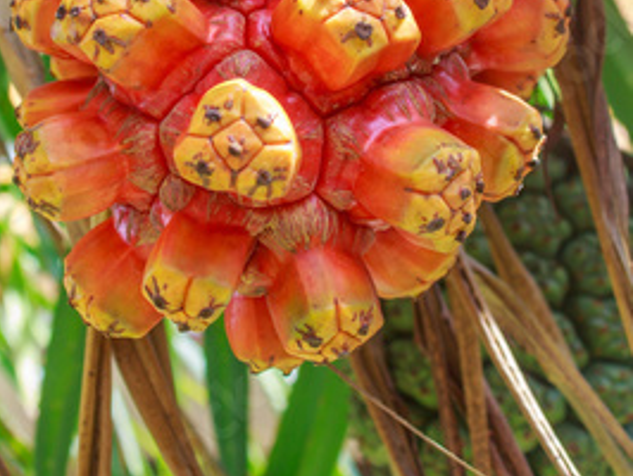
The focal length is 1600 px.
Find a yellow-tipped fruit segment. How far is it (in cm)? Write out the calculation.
Location: (403, 167)
Endpoints: (336, 115), (472, 227)
Size in the image = √((472 - 336)² + (227 - 115)²) = 176 px
Actual size ≈ 5.1 cm
Depth = focal length × actual size / size in the image = 1600 × 5.1 / 176 = 46.4 cm
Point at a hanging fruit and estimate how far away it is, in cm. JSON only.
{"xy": [284, 29], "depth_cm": 46.7}
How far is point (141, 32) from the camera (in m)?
0.462
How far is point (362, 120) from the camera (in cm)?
47.5
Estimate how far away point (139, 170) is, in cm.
47.9
